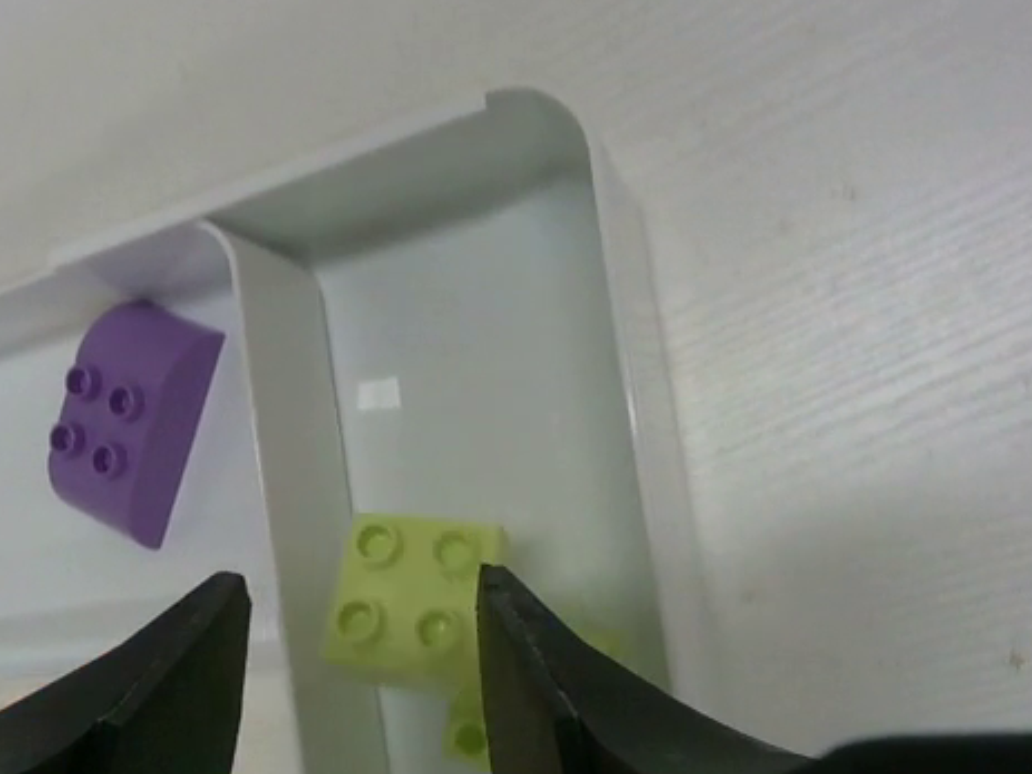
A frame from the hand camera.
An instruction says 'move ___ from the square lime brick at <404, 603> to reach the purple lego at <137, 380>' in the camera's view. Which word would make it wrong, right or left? right
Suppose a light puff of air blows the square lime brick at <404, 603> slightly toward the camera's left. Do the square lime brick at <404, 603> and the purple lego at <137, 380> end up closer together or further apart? closer together
